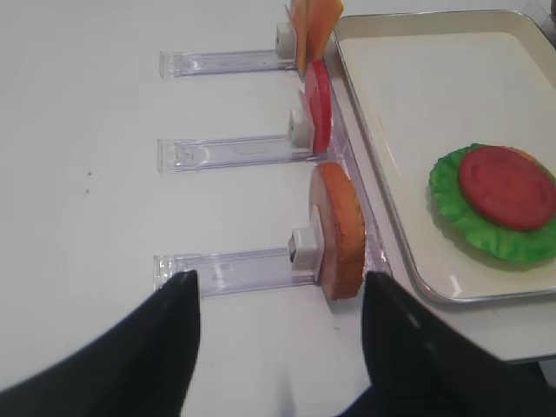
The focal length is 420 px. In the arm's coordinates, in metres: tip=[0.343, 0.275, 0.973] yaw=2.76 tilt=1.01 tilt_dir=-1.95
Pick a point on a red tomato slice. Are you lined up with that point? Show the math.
Red tomato slice: at (505, 186)
Where the gripper would land if lowered straight down: (281, 414)
Offset right in the image: about 0.190 m
Offset up in the image: about 0.167 m
Image right, in the arm's axes = (cos(yaw), sin(yaw)) = (cos(2.76), sin(2.76)) = (-0.928, 0.372)
Image up, in the arm's axes = (-sin(yaw), cos(yaw)) = (-0.372, -0.928)
Move = offset right * image right + offset up * image up = 0.190 * (-0.928, 0.372) + 0.167 * (-0.372, -0.928) = (-0.238, -0.084) m
Goal = tip + move = (0.343, 0.275) + (-0.238, -0.084) = (0.105, 0.191) m
Length of the move = sqrt((-0.238)^2 + (-0.084)^2) = 0.252 m
Lined up (within 0.02 m)? 0.252 >= 0.02, so no
